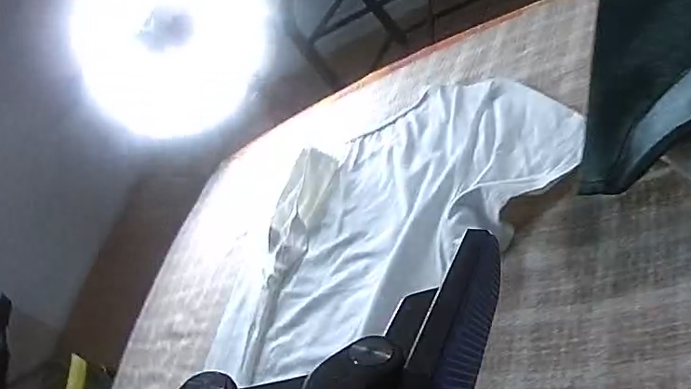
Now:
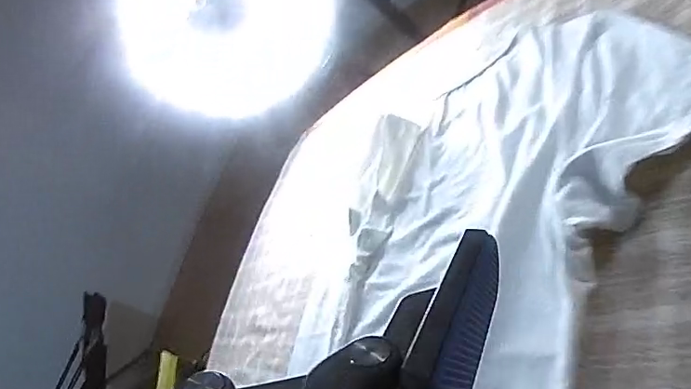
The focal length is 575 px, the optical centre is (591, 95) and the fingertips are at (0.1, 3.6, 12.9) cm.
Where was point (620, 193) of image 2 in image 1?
[497, 222]
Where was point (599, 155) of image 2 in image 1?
[484, 192]
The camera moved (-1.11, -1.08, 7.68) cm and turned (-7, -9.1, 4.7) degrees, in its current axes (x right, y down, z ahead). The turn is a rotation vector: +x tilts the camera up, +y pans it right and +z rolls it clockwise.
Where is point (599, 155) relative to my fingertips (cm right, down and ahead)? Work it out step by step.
Same point in image 1: (484, 192)
Lens distortion: too large to triangulate
Depth by eye ≈ 30.3 cm
Right of the camera = (x - centre x) * depth / focal length = (599 - 591) * 30.3 / 575 = 0.4 cm
Down from the camera = (y - centre y) * depth / focal length = (155 - 95) * 30.3 / 575 = 3.2 cm
From the fingertips = (right, down, depth) - fingertips = (0.4, 3.2, 30.3) - (0.1, 3.6, 12.9) = (0.3, -0.4, 17.4) cm
Would the fingertips close on that exact spot? no
